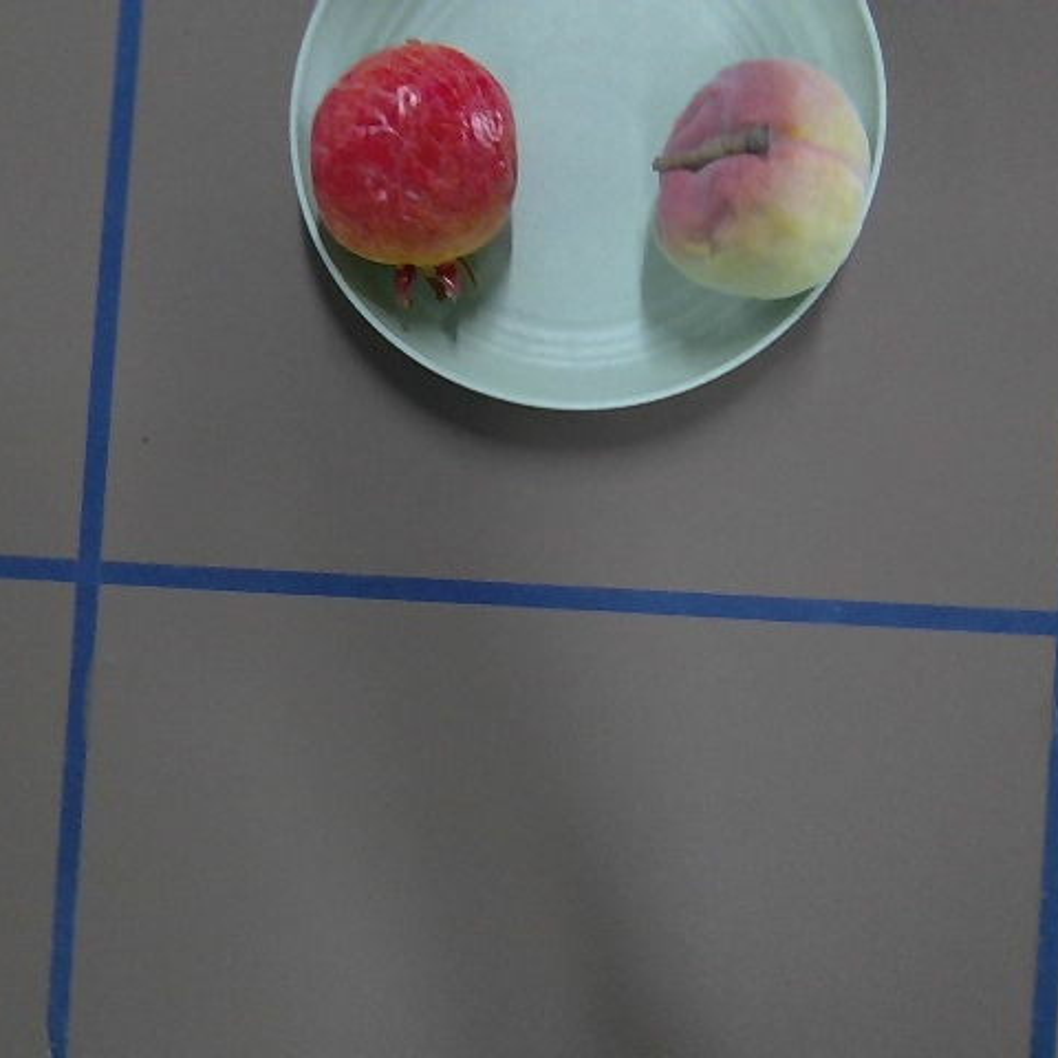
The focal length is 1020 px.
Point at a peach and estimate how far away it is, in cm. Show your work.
Location: (765, 159)
Endpoints: (761, 60), (761, 296)
Span in the image = 296 − 60 = 236 px
Actual span ≈ 8.1 cm
Depth = focal length × actual span / span in the image = 1020 × 8.1 / 236 = 35.0 cm
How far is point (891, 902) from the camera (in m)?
0.42
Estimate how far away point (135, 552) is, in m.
0.43
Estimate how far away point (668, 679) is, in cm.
42.3
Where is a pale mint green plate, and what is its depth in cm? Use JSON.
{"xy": [580, 318], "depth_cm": 41.7}
